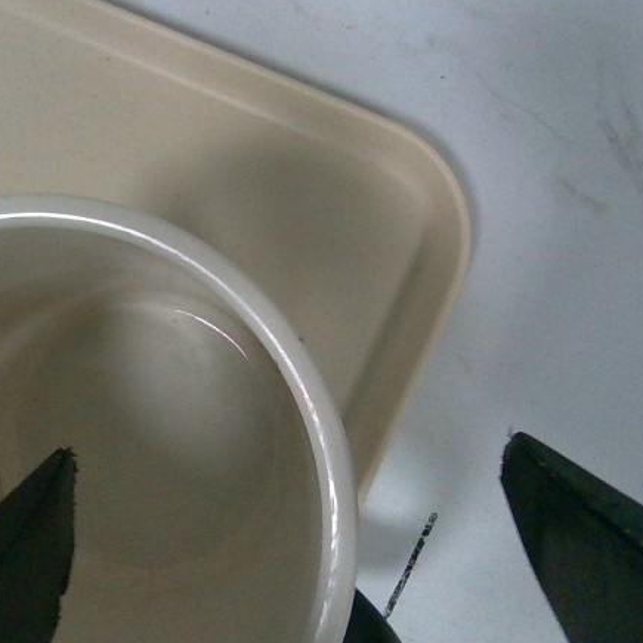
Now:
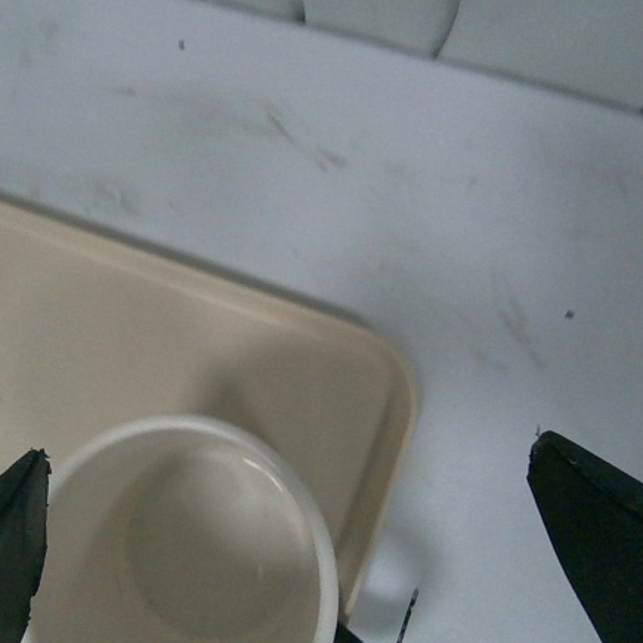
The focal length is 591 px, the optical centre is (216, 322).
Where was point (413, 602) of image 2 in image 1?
[427, 530]
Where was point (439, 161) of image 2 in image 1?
out of view
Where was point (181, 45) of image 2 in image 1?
out of view
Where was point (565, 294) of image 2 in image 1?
out of view
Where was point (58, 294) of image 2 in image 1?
out of view
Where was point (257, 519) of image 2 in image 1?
[213, 405]
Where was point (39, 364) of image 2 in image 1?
out of view
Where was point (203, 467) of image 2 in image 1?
[136, 326]
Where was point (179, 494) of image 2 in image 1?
[98, 363]
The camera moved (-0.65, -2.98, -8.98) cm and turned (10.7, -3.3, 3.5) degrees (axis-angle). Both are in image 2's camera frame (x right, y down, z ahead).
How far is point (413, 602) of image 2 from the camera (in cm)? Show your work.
In image 1: (427, 530)
Lens distortion: small
With the camera's turn undone = (427, 530) rotated by (-10.7, 3.3, -3.5) degrees = (505, 655)
Shift in x = 505 - 413 = 92 px
Pixels from centre = 505 - 216 = 289 px
Depth = (focal length * move right - pixels from centre * move ahead) / shift = (591 * (-0.65) - 289 * (-8.98)) / 92 = (-384.15 - (-2595.22)) / 92 = 2211.07 / 92 = 24.0 cm
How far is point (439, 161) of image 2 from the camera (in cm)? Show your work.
In image 1: out of view, so can't triangulate
Depth by eye: about 28.4 cm
